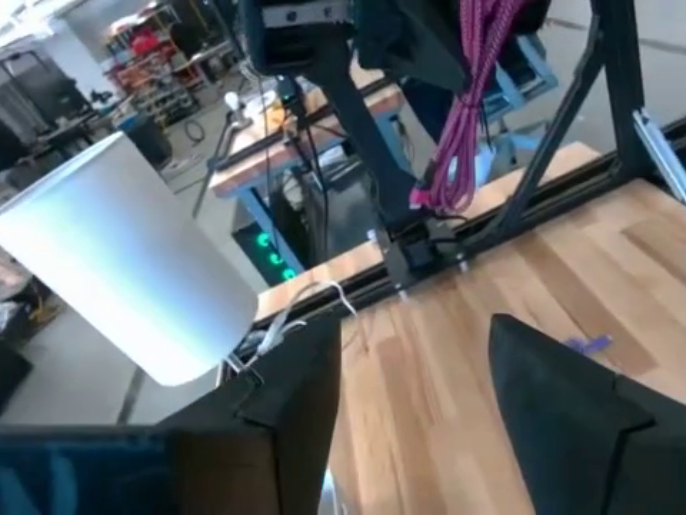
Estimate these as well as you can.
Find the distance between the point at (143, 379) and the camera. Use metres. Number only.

2.63

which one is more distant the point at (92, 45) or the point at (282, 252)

point at (92, 45)

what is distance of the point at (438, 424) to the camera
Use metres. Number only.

0.54

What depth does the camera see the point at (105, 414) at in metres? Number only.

2.54

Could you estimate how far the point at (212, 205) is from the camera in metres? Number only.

4.07

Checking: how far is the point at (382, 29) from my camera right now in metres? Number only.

0.25

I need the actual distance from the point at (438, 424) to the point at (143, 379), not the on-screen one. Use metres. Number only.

2.46

